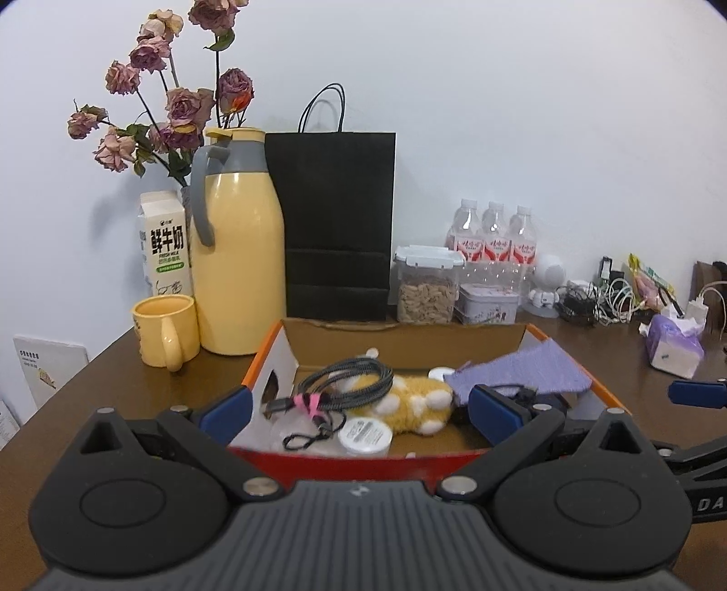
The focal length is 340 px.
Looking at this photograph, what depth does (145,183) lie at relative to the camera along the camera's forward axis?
0.60 m

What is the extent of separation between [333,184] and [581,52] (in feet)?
2.35

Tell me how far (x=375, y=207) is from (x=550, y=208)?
42.3 centimetres

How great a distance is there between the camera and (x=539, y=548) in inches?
1.51

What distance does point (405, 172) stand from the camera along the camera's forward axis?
24.91 inches

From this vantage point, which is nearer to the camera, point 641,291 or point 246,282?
point 246,282

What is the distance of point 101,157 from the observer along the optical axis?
364 millimetres

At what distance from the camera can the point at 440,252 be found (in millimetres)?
600

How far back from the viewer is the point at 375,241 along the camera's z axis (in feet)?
1.83

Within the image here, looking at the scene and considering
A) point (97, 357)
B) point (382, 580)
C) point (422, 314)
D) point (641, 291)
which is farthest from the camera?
point (641, 291)

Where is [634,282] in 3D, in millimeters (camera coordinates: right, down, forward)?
(698, -56, 665)

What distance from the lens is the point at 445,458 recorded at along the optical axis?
197 millimetres

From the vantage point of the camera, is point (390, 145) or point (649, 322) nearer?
point (390, 145)

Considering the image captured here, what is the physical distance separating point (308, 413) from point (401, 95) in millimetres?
606

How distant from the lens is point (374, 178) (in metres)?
0.53

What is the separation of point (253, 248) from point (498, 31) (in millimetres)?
693

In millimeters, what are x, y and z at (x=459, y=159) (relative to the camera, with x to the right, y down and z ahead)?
(197, -293, 625)

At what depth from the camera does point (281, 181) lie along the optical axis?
0.53 m

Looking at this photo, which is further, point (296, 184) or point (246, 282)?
point (296, 184)

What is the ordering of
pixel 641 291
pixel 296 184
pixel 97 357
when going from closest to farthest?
pixel 97 357 → pixel 296 184 → pixel 641 291

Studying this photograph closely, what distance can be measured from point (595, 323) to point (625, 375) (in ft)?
0.85

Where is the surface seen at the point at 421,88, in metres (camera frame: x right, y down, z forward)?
(0.119, -0.430, 0.574)

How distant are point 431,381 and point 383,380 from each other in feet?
0.19
